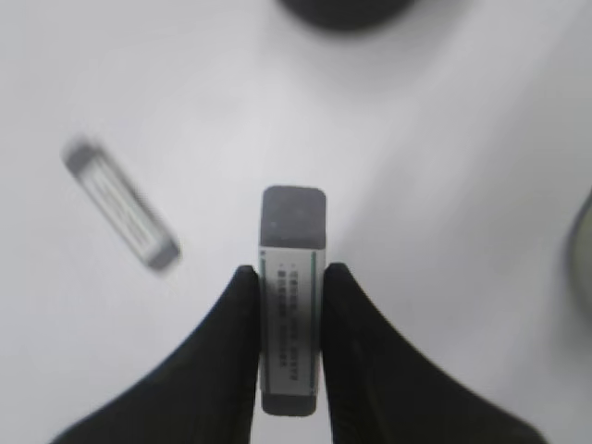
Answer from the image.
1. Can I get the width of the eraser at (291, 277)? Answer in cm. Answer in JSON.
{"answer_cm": 1.4}
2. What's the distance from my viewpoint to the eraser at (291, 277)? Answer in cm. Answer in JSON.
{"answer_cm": 10.4}
